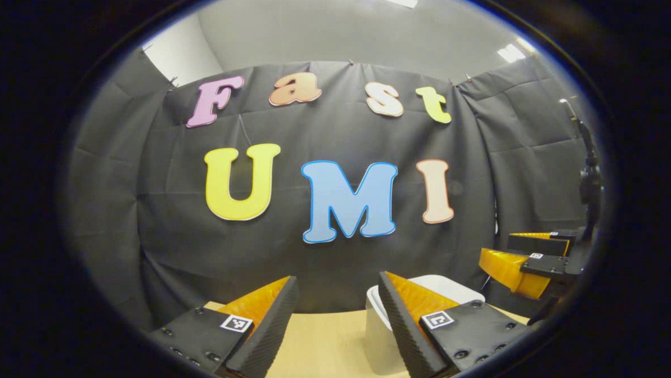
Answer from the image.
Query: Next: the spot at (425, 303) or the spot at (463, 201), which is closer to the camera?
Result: the spot at (425, 303)
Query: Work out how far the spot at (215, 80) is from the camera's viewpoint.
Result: 51.2cm
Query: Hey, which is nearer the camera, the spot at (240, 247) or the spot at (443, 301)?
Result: the spot at (443, 301)
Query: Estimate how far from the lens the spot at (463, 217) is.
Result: 54.9cm
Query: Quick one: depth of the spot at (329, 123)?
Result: 55.6cm
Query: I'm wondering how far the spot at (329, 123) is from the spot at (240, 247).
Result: 53.8cm
